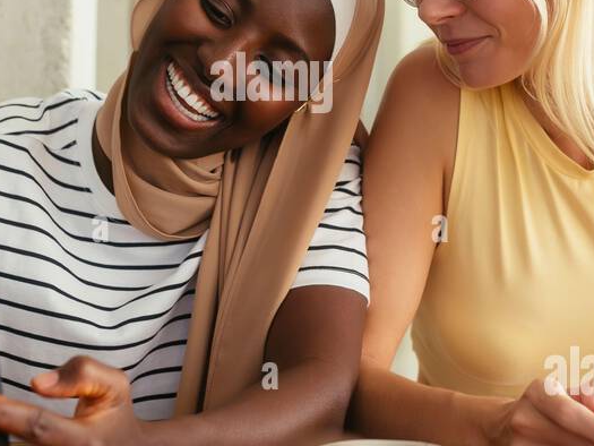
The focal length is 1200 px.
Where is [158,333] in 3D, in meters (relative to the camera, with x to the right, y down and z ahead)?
(-0.15, 0.12, 1.30)

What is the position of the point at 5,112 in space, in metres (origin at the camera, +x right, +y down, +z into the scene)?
(-0.34, -0.13, 1.40)

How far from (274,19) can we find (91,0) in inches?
31.6

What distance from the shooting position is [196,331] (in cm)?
127

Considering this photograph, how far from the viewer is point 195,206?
4.23ft

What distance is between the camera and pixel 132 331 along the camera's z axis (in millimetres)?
1269

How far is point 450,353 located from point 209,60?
497 millimetres

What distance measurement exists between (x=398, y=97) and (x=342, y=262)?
1.00 feet

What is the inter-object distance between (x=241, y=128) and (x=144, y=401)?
0.31 m

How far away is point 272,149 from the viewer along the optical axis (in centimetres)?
132

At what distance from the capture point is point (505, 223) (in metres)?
1.44

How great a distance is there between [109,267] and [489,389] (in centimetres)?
49

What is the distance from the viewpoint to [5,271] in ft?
4.12

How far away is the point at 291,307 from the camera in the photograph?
123 cm

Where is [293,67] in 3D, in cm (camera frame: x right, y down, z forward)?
(0, -16, 125)

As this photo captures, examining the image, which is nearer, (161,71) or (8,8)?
(161,71)

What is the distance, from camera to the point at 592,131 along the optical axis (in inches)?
55.5

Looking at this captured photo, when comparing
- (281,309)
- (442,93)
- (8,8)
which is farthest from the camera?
(8,8)

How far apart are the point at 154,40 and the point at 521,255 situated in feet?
1.65

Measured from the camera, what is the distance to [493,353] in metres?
1.44

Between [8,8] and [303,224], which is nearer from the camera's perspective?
[303,224]

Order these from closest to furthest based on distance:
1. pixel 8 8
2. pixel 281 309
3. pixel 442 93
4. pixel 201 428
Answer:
pixel 201 428 < pixel 281 309 < pixel 442 93 < pixel 8 8
